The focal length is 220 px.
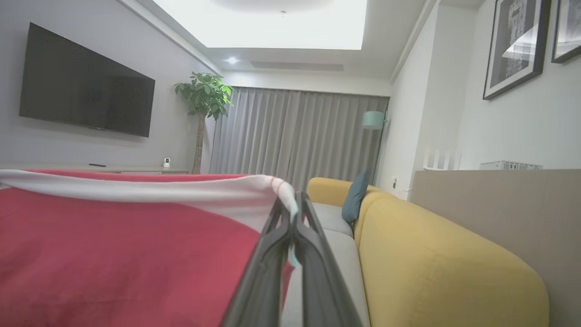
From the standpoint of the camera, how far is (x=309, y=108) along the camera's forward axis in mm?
3884

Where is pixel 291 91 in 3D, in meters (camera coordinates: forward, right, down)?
(3.948, 0.013, -1.585)

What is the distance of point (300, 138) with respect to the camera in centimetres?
393.1

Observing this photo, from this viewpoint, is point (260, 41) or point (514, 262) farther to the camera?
point (260, 41)

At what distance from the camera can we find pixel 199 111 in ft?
11.60

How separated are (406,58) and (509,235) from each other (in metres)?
2.75

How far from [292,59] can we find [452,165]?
9.322ft

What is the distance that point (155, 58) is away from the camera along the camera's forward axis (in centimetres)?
285.8

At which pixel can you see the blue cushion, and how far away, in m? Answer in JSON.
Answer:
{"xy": [354, 195], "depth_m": 1.870}

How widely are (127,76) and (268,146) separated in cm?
222.5

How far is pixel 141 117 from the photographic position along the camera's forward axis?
8.802 feet

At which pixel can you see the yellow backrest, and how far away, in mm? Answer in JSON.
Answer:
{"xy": [435, 254], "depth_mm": 520}

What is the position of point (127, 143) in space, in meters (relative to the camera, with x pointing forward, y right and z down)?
(2.610, -1.933, -0.454)

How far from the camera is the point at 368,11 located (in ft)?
7.16

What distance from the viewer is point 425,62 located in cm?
180.5

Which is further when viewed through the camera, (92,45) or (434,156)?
(92,45)

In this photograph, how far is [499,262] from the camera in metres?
0.47

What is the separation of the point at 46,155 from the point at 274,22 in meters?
2.66

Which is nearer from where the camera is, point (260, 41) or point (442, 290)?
point (442, 290)
